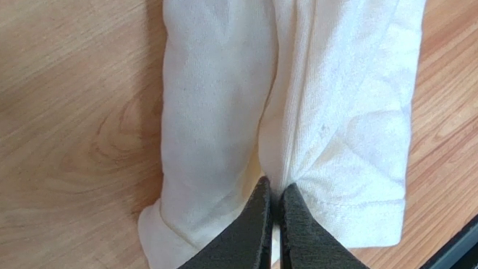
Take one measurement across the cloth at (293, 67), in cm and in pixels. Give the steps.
Physical size ≈ 9.1 cm
Edge pixels: (165, 57), (414, 77)
Size in the image = √((414 − 165)² + (77 − 57)²) = 250 px
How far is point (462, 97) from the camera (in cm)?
24.0
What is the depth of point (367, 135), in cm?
16.8
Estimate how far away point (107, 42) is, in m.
0.14
